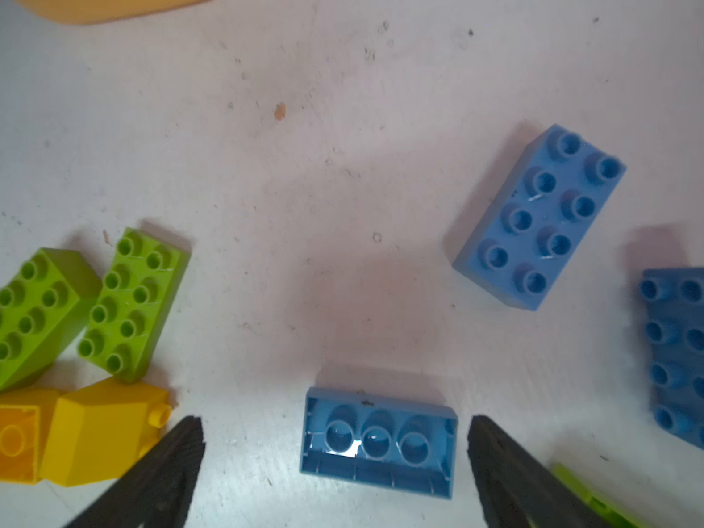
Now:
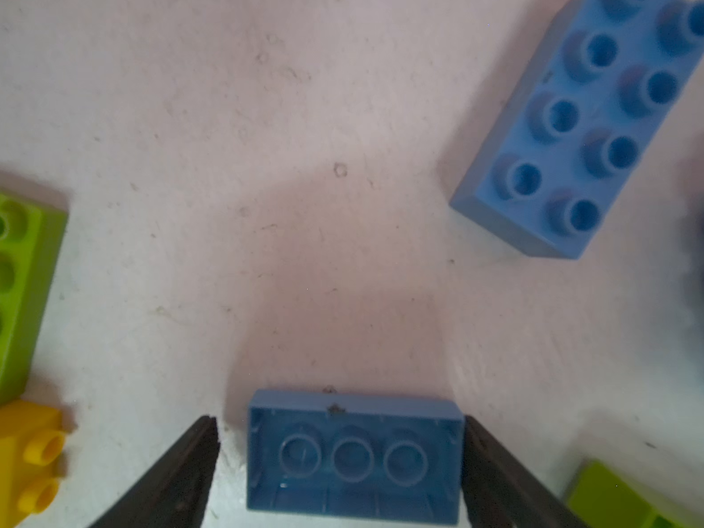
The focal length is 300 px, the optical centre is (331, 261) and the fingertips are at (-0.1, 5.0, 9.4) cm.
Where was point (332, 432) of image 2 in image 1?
[363, 421]
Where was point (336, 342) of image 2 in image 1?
[367, 357]
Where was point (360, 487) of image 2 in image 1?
[381, 464]
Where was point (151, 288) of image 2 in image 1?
[241, 309]
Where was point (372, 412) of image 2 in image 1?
[392, 408]
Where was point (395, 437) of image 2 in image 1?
[407, 429]
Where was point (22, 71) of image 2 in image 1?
[173, 161]
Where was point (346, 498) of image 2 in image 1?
[370, 472]
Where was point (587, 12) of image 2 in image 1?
[539, 156]
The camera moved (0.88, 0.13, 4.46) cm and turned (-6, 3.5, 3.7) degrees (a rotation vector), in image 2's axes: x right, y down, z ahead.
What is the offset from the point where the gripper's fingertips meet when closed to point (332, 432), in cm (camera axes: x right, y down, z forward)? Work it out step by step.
In image 1: (363, 421)
Lens distortion: small
With the camera's turn undone = (363, 421) rotated by (6, -3.5, -3.7) degrees = (352, 380)
Parallax in y = 380 - 432 = -52 px
Pixels from centre = 380 - 261 = 119 px
Depth = (focal length * move down - pixels from centre * move ahead) / parallax = (300 * 0.13 - 119 * 4.46) / (-52) = (39 - 530.74) / (-52) = -491.74 / (-52) = 9.5 cm
Right of the camera ≈ 0.0 cm
Down from the camera ≈ 5.1 cm
From the fingertips = (right, down, depth) - fingertips = (0.0, 5.1, 9.5) - (-0.1, 5.0, 9.4) = (0.1, 0.1, 0.1) cm
Is that point where the fingertips would close? yes
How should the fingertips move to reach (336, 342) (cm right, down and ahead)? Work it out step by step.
In image 1: (367, 357)
Lens distortion: small, but non-square pixels can throw off triangulation
Depth by eye ≈ 10.1 cm
Right of the camera = (x - centre x) * depth / focal length = (336 - 331) * 10.1 / 300 = 0.2 cm
Down from the camera = (y - centre y) * depth / focal length = (342 - 261) * 10.1 / 300 = 2.7 cm
From the fingertips = (right, down, depth) - fingertips = (0.2, 2.7, 10.1) - (-0.1, 5.0, 9.4) = (0.3, -2.3, 0.7) cm
Is that point where the fingertips would close? no
